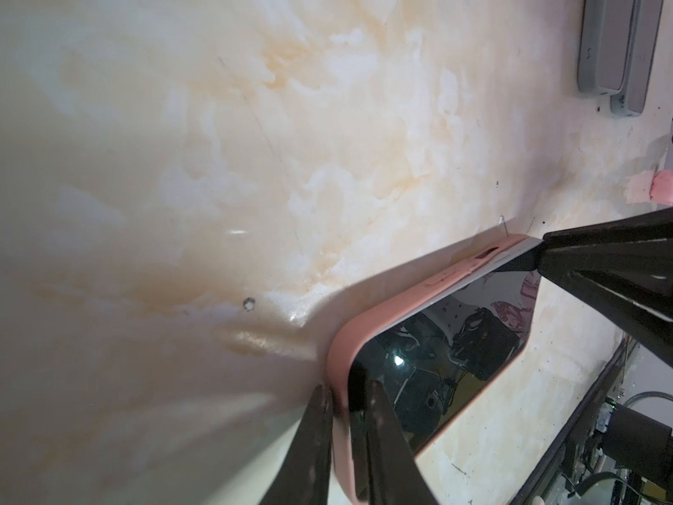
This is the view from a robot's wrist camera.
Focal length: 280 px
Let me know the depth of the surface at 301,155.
From the viewpoint of this photo, the surface at 301,155 is 0.083 m away.
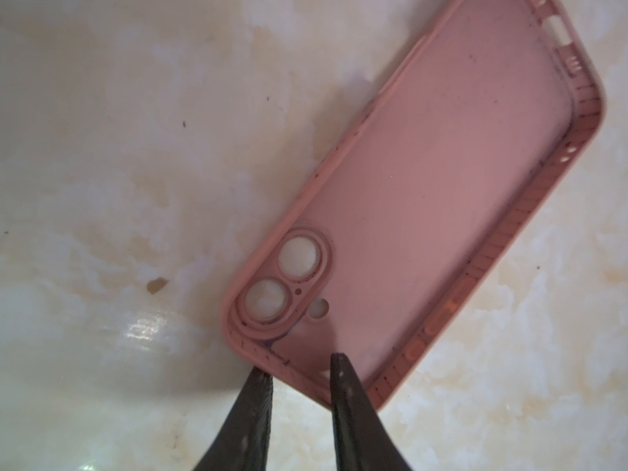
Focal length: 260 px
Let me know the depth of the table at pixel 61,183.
From the viewpoint of this photo, the table at pixel 61,183 is 0.070 m away.
